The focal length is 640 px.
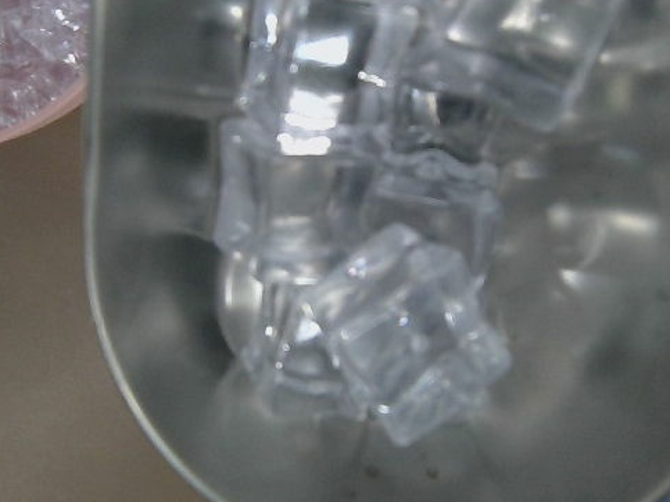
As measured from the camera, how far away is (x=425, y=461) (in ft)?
0.519

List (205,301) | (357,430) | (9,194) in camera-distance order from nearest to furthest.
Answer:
(357,430), (205,301), (9,194)

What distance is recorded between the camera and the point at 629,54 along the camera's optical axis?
0.660 ft

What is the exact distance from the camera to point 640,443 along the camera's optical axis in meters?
0.152

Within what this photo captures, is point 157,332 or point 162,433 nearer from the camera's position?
point 162,433

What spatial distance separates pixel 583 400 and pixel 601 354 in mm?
16

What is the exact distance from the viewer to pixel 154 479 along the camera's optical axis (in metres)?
0.370

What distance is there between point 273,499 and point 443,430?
52 mm

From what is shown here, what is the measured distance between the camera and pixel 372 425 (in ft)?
0.566

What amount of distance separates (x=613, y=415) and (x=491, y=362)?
36mm

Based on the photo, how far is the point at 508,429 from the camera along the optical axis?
0.551 ft

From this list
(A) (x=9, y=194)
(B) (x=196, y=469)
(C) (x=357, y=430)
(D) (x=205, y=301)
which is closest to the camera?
(B) (x=196, y=469)

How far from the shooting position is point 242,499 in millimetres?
139

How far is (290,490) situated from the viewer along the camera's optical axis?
5.70 inches

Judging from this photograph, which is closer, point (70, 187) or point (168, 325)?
point (168, 325)

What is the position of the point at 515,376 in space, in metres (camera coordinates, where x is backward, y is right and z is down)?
(-0.185, 0.052, 0.036)

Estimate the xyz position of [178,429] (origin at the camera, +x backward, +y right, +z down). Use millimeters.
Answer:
(-153, -37, 43)

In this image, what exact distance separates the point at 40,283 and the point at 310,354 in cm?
22.9

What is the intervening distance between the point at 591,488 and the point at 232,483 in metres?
0.081

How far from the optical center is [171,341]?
17.4cm

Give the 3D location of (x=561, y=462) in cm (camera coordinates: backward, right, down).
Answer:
(-15.4, 5.5, 5.1)

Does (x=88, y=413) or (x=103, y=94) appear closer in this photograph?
(x=103, y=94)

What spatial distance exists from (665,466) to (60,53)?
0.870 ft
